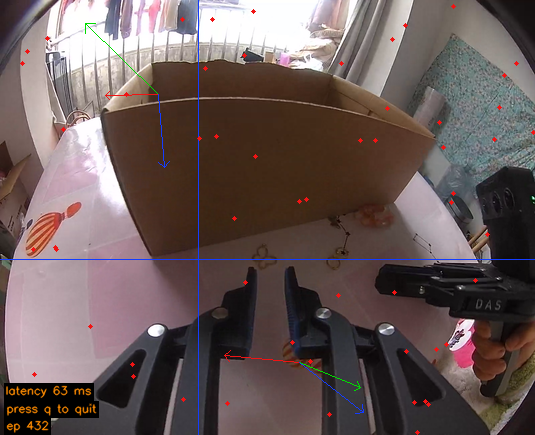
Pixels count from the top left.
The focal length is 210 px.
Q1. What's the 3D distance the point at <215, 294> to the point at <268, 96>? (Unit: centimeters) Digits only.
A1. 29.9

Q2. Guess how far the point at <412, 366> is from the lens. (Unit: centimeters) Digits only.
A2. 4.8

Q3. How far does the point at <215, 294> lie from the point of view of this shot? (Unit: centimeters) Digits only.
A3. 14.5

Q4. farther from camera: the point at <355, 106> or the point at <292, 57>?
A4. point at <292, 57>

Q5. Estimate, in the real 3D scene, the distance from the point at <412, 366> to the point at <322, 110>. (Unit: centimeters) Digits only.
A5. 12.9

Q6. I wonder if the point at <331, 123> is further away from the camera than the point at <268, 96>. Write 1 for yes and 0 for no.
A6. 0

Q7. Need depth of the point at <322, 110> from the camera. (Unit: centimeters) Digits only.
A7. 9.9

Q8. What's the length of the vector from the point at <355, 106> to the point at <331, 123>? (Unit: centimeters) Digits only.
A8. 24.1

